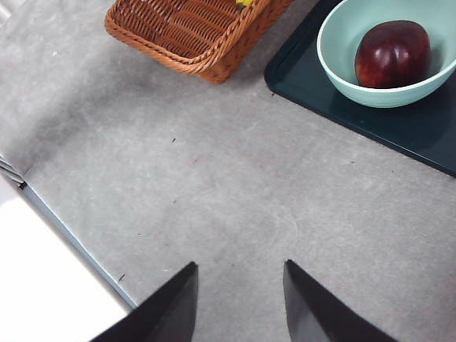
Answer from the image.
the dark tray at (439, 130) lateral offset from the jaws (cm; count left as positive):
-17.2
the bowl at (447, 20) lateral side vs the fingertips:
right
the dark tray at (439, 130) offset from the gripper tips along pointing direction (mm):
201
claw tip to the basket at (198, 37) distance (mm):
397
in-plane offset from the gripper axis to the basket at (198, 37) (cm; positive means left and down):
(5.1, -8.7)
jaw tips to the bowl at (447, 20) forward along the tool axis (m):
0.229
